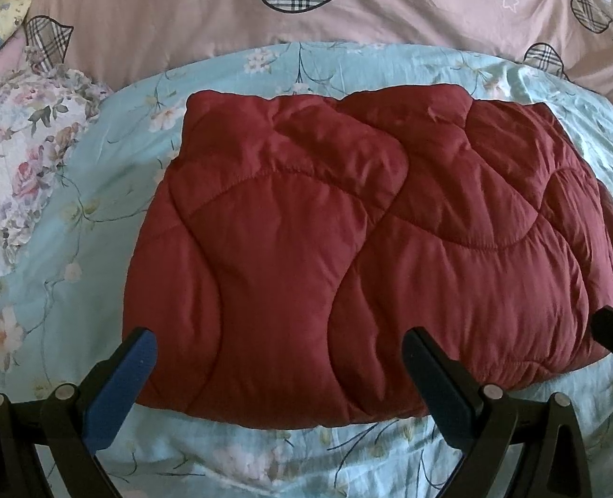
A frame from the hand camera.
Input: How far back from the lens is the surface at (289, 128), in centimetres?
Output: 22.7
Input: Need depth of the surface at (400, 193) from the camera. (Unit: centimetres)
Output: 18.3
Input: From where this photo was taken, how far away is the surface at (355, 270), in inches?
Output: 6.4
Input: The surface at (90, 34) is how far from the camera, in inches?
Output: 13.2
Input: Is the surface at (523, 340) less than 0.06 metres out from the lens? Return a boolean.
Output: false
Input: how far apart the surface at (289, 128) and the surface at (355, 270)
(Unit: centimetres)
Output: 13.6
